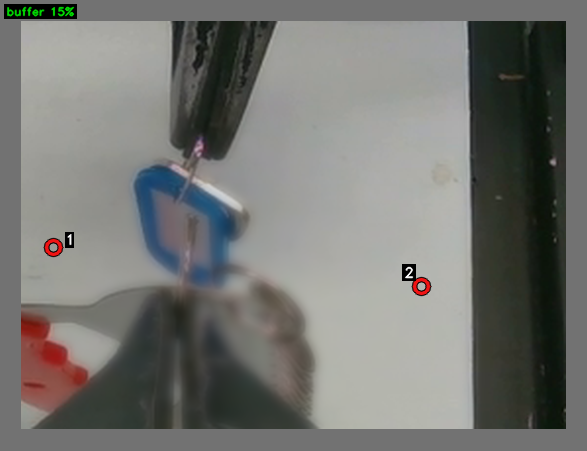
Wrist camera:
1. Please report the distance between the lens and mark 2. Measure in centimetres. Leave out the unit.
40.1
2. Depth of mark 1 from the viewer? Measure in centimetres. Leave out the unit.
39.5
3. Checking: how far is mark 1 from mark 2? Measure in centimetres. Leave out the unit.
19.2
